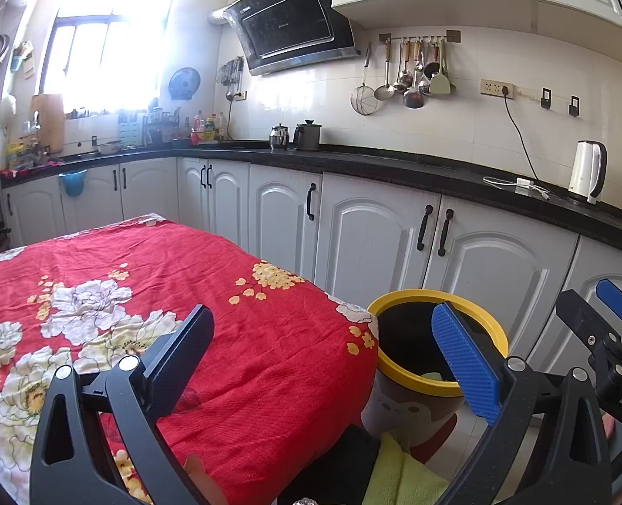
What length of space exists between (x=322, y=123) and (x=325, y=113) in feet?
0.21

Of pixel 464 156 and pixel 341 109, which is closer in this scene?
pixel 464 156

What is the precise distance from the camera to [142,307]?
1.052 feet

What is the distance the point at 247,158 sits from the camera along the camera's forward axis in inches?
41.47

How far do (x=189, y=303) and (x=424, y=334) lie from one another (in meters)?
0.47

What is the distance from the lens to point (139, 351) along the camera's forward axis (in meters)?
0.25

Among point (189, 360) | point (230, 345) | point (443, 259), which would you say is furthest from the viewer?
point (443, 259)

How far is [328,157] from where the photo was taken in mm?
804

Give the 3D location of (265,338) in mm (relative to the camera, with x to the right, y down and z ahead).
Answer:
(-55, 104, 312)

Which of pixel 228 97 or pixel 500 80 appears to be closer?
pixel 500 80

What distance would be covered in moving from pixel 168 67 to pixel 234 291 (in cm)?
230.7

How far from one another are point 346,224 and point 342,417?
0.66m

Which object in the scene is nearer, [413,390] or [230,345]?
[230,345]

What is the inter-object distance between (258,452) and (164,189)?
1759 millimetres

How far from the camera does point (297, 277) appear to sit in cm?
43.2

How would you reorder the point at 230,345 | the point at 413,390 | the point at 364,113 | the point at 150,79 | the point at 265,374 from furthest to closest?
1. the point at 150,79
2. the point at 364,113
3. the point at 413,390
4. the point at 230,345
5. the point at 265,374

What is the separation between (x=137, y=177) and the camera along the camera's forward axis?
4.538 ft

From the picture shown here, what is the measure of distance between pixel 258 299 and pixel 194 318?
0.962ft

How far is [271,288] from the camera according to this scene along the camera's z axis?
1.328ft

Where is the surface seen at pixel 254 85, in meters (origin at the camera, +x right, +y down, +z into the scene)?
(-0.435, -1.243, 1.704)

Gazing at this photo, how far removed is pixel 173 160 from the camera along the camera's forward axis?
154.7 centimetres

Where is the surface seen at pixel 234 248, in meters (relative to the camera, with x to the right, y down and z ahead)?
(-0.150, -0.007, 0.512)

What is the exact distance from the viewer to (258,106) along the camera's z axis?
5.661ft
